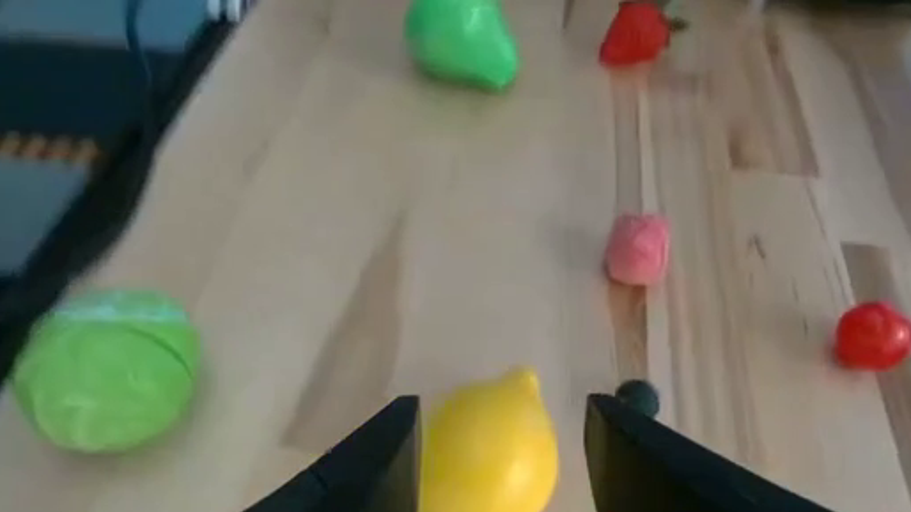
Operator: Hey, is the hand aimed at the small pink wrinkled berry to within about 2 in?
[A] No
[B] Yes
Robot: A
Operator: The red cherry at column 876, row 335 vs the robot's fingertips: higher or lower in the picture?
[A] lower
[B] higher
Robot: B
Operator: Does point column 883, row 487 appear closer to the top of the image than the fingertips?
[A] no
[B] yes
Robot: A
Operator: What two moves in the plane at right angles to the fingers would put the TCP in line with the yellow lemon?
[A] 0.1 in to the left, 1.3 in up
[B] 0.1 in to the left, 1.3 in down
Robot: B
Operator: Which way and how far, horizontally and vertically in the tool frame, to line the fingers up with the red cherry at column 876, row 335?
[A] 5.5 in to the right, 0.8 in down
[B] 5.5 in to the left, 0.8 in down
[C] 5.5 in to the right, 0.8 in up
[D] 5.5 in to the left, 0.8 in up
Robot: A
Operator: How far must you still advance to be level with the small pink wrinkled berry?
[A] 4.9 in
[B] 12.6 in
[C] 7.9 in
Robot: A
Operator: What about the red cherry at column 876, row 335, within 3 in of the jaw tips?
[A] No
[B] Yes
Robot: A
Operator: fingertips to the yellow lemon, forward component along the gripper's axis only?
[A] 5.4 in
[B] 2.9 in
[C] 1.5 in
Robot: C
